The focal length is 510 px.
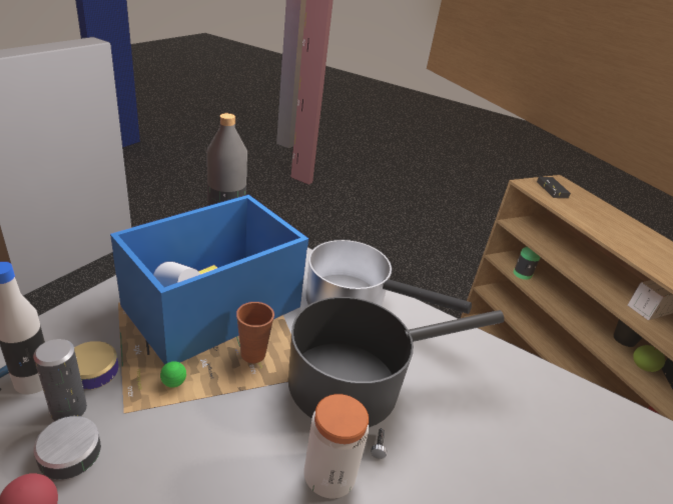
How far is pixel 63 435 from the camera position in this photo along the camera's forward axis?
0.698m

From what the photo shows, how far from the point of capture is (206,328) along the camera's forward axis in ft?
2.905

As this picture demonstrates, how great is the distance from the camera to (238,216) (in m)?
1.067

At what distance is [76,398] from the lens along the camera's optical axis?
29.04 inches

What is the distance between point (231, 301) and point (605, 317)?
1.309 metres

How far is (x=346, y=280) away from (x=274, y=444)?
45.0 cm

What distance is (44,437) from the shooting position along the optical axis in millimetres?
691

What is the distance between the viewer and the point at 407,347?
2.821 feet

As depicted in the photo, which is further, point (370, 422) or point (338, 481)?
point (370, 422)

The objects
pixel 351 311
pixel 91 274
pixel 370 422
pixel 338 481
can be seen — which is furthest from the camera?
pixel 91 274

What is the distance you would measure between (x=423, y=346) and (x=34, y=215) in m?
1.693

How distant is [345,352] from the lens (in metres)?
0.955

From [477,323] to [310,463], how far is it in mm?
368

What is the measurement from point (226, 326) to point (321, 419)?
1.075 feet

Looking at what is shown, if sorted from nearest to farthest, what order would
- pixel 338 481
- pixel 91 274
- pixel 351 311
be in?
pixel 338 481 → pixel 351 311 → pixel 91 274

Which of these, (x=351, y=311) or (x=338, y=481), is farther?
(x=351, y=311)

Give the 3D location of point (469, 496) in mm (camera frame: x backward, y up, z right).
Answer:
(-755, -357, 193)

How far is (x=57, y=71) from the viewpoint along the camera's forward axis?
1.800 meters

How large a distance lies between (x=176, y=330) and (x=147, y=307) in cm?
6.7

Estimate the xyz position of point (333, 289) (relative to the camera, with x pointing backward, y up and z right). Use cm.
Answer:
(-98.2, -7.3, -0.5)

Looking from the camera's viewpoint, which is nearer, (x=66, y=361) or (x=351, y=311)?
(x=66, y=361)

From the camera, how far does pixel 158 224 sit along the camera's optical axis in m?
0.936

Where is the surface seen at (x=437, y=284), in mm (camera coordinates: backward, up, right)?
(-2500, -158, 486)
